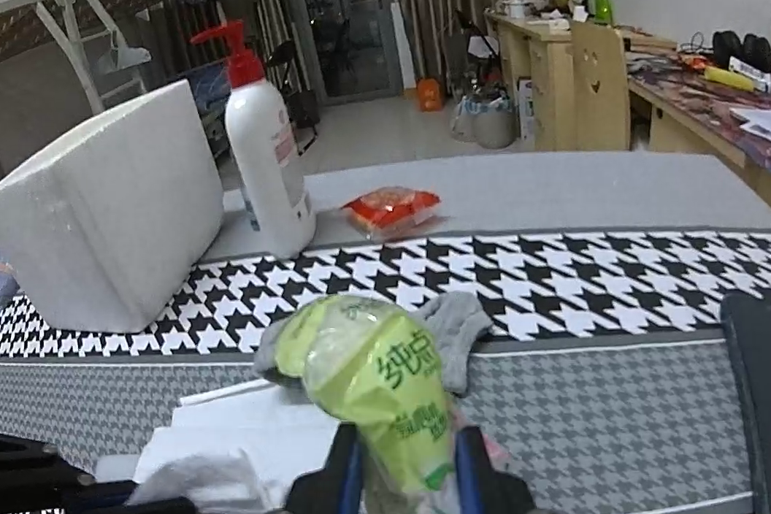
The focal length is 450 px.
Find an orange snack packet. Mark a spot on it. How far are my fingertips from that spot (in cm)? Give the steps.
Where the fingertips would meet: at (411, 446), depth ~ 12.9 cm
Orange snack packet: at (394, 209), depth ~ 34.9 cm
Forward = object depth - fingertip depth = 34.9 - 12.9 = 22.0 cm
Right of the fingertips ~ -1.2 cm
Down from the fingertips ~ -12.6 cm
Total distance = sqrt(forward**2 + right**2 + down**2) = sqrt(22.0**2 + (-1.2)**2 + (-12.6)**2) = 25.4 cm
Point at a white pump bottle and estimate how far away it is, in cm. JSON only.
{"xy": [263, 154], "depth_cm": 30.5}
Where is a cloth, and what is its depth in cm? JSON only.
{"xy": [218, 466], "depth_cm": 16.9}
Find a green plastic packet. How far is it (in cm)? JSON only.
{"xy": [377, 382], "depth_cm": 10.8}
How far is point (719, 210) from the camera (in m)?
0.337
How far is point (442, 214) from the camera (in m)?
0.382
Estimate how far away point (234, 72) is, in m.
0.278
